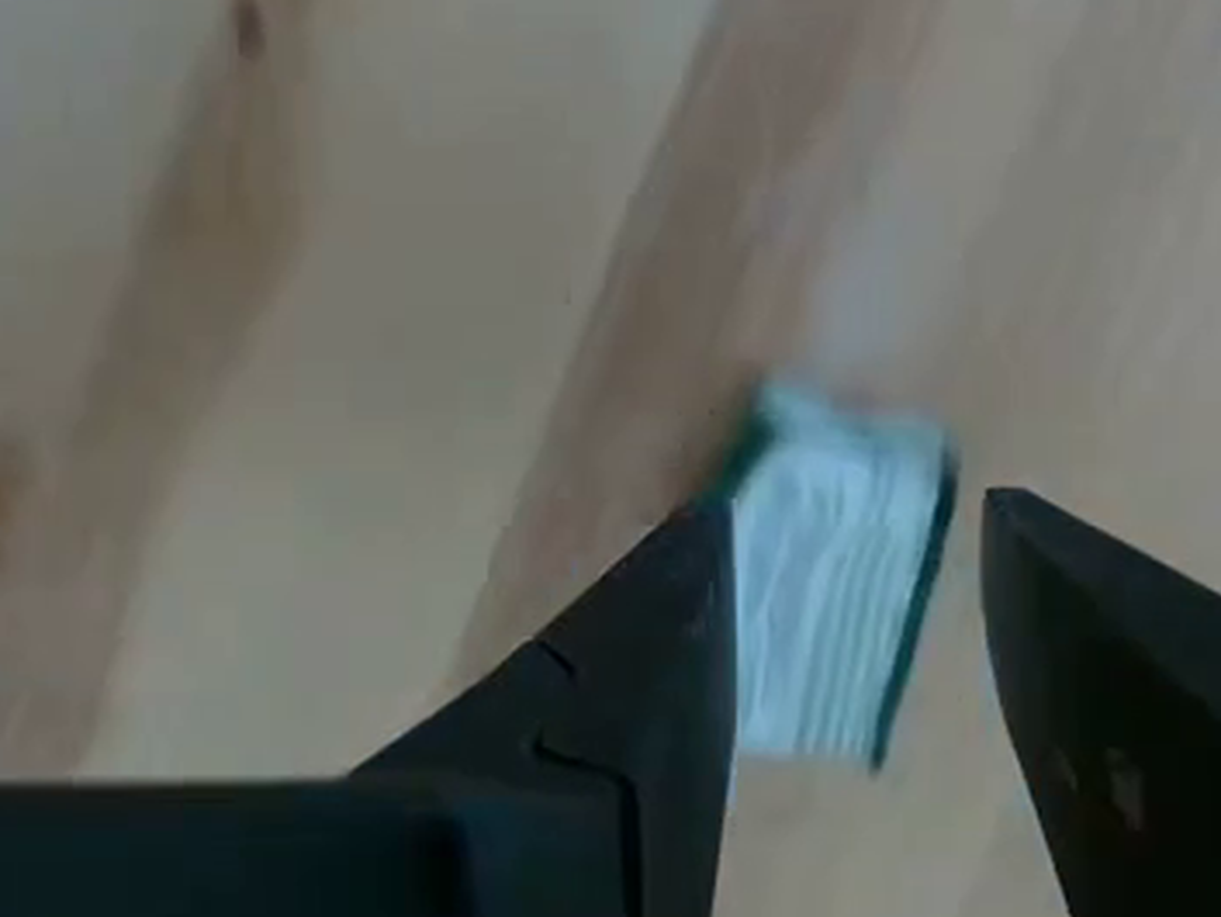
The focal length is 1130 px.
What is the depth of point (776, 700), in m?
0.166
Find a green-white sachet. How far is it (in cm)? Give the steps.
Pixel: (842, 572)
Endpoints: (770, 755), (858, 410)
Apparent span = √((858 − 770)² + (755 − 410)²) = 356 px
True span ≈ 5.4 cm
Depth = focal length × true span ÷ apparent span = 1130 × 5.4 ÷ 356 = 17.1 cm
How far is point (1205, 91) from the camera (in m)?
0.177
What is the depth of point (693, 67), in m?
0.142
